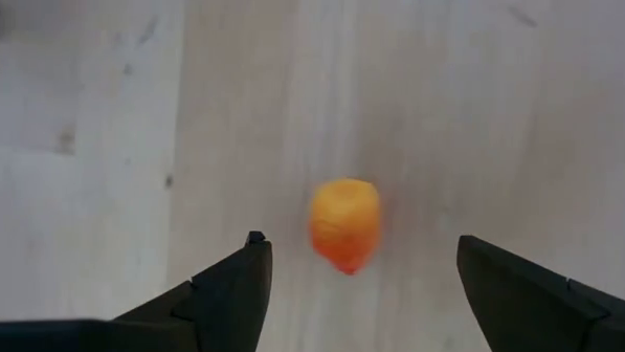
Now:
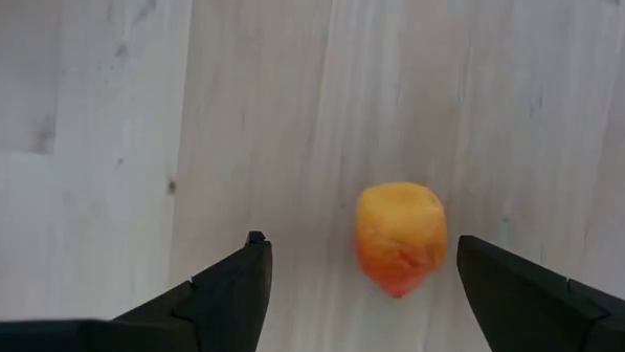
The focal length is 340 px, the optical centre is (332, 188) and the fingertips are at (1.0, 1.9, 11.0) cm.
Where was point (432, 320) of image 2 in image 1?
[381, 293]
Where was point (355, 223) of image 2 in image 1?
[312, 212]
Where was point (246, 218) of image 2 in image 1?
[229, 209]
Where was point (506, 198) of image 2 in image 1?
[443, 191]
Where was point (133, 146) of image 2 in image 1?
[137, 148]
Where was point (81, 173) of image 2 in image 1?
[96, 170]
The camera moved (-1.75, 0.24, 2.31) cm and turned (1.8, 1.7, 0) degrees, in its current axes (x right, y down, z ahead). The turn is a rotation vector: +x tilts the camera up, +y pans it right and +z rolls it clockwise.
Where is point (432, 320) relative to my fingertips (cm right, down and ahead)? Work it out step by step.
In image 1: (381, 293)
Lens distortion: small
Corrected for the turn = (381, 293) rotated by (-1.8, -1.7, 0) degrees = (371, 304)
Parallax in x = 371 - 432 = -61 px
Pixels from centre = 371 - 332 = 39 px
Depth = (focal length * move right - pixels from centre * move ahead) / parallax = (340 * (-1.75) - 39 * 2.31) / (-61) = (-595 - 90.09) / (-61) = -685.09 / (-61) = 11.2 cm
Right of the camera = (x - centre x) * depth / focal length = (432 - 332) * 11.2 / 340 = 3.3 cm
Down from the camera = (y - centre y) * depth / focal length = (320 - 188) * 11.2 / 340 = 4.3 cm
Offset = (right, down, depth) - fingertips = (3.3, 4.3, 11.2) - (1.0, 1.9, 11.0) = (2.3, 2.4, 0.2) cm
Between the fingers? no
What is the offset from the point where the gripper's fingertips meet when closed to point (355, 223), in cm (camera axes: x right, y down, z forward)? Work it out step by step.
In image 1: (312, 212)
Lens distortion: small
Corrected for the turn = (312, 212) rotated by (-1.8, -1.7, 0) degrees = (302, 223)
Parallax in x = 302 - 355 = -53 px
Pixels from centre = 302 - 332 = -30 px
Depth = (focal length * move right - pixels from centre * move ahead) / parallax = (340 * (-1.75) - (-30) * 2.31) / (-53) = (-595 - (-69.3)) / (-53) = -525.7 / (-53) = 9.9 cm
Right of the camera = (x - centre x) * depth / focal length = (355 - 332) * 9.9 / 340 = 0.7 cm
Down from the camera = (y - centre y) * depth / focal length = (223 - 188) * 9.9 / 340 = 1.0 cm
Offset = (right, down, depth) - fingertips = (0.7, 1.0, 9.9) - (1.0, 1.9, 11.0) = (-0.3, -0.9, -1.1) cm
Between the fingers? maybe
